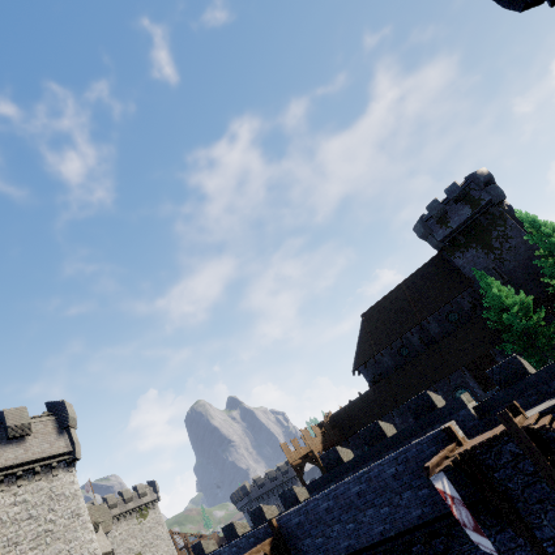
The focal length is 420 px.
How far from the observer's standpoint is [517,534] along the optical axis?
1343 centimetres

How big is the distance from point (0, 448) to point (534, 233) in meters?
40.8

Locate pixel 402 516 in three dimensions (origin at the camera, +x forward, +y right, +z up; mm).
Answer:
(15719, 4895, -9409)

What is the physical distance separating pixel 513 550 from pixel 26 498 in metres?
23.9

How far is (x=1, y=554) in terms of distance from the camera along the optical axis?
18956mm

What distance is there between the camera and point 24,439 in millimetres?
23248

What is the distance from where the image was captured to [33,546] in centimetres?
2008

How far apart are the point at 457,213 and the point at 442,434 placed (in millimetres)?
31880

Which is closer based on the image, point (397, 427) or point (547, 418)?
point (547, 418)

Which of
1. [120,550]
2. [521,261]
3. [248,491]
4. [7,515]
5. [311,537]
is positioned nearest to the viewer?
[311,537]

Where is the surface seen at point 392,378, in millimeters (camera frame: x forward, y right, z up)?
(43448, 11844, -10685)

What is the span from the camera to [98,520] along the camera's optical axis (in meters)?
26.4

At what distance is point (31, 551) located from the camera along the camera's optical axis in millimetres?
19874

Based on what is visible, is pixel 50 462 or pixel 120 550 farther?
pixel 120 550

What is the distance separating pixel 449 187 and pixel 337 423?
2692 cm

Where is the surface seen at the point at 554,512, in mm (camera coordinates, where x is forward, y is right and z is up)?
(13469, 9009, -7733)

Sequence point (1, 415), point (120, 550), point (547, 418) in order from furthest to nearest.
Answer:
point (120, 550) > point (1, 415) > point (547, 418)

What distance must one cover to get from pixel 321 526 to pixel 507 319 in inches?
912

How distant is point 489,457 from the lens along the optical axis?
14.7 metres

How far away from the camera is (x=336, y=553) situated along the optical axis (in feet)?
56.2

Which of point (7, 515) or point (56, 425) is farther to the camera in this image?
point (56, 425)

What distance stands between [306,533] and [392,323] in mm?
31364

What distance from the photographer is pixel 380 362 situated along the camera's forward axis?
4616 centimetres
